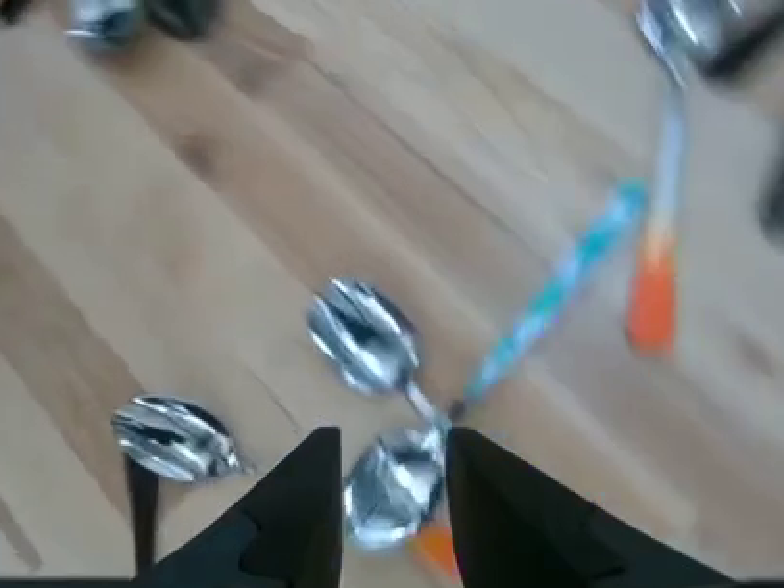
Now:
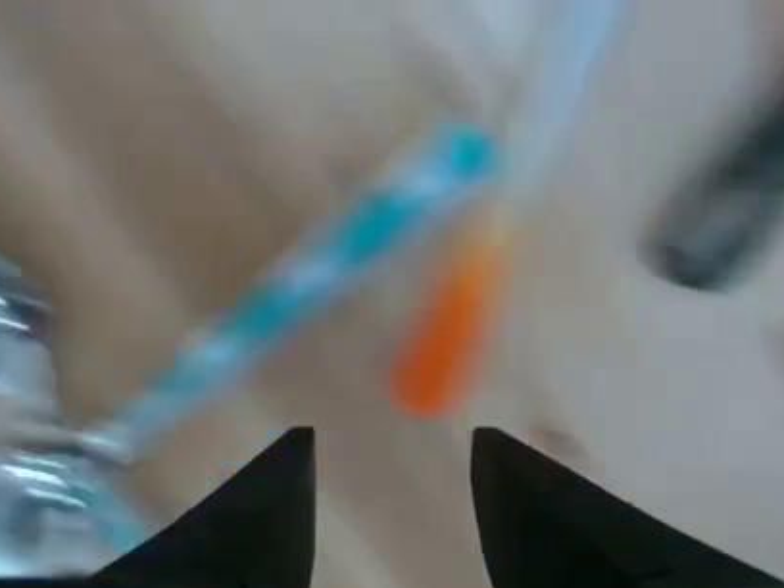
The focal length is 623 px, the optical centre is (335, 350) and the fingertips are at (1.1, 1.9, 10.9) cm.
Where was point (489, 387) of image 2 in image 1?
[693, 329]
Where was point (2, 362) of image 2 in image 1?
[396, 366]
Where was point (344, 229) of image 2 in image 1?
[577, 251]
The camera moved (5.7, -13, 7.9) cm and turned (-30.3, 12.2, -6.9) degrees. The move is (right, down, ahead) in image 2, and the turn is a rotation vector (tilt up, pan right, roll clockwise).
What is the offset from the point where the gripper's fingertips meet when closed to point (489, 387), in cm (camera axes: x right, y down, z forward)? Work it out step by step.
In image 1: (693, 329)
Lens distortion: small
Without the rotation = (693, 329) rotated by (30.3, -12.2, 6.9) degrees = (591, 21)
Shift in y = 21 - 387 = -366 px
Pixels from centre = 21 - 350 = -329 px
Depth = (focal length · move down - pixels from centre · move ahead) / shift = (623 · (-13) - (-329) · 7.9) / (-366) = (-8099 - (-2599.1)) / (-366) = -5499.9 / (-366) = 15.0 cm
Right of the camera = (x - centre x) · depth / focal length = (489 - 335) · 15.0 / 623 = 3.7 cm
Down from the camera = (y - centre y) · depth / focal length = (387 - 350) · 15.0 / 623 = 0.9 cm
From the fingertips = (right, down, depth) - fingertips = (3.7, 0.9, 15.0) - (1.1, 1.9, 10.9) = (2.6, -1.0, 4.1) cm
Between the fingers? no
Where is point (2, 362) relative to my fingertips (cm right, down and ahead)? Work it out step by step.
In image 1: (396, 366)
Lens distortion: small
Without the rotation = (396, 366) rotated by (30.3, -12.2, 6.9) degrees = (279, 6)
Shift in y = 6 - 362 = -356 px
Pixels from centre = 6 - 350 = -344 px
Depth = (focal length · move down - pixels from centre · move ahead) / shift = (623 · (-13) - (-344) · 7.9) / (-356) = (-8099 - (-2717.6)) / (-356) = -5381.4 / (-356) = 15.1 cm
Right of the camera = (x - centre x) · depth / focal length = (2 - 335) · 15.1 / 623 = -8.1 cm
Down from the camera = (y - centre y) · depth / focal length = (362 - 350) · 15.1 / 623 = 0.3 cm
From the fingertips = (right, down, depth) - fingertips = (-8.1, 0.3, 15.1) - (1.1, 1.9, 10.9) = (-9.2, -1.6, 4.2) cm
Between the fingers? no
